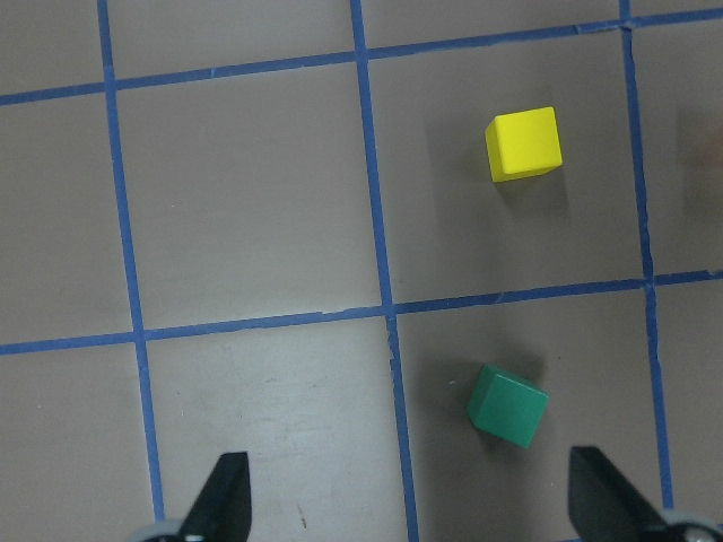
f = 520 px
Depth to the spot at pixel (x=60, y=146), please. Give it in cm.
49.2 cm
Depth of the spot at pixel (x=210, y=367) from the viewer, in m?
0.493 m
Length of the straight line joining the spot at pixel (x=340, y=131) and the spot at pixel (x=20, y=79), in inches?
12.0 in
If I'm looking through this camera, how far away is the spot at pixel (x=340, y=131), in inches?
19.1 in
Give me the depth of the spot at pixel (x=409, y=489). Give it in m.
0.492 m
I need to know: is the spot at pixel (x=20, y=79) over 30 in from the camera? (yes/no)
No
